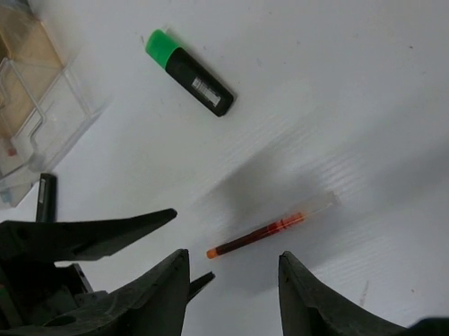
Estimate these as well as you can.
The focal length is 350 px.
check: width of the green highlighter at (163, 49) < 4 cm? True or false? true
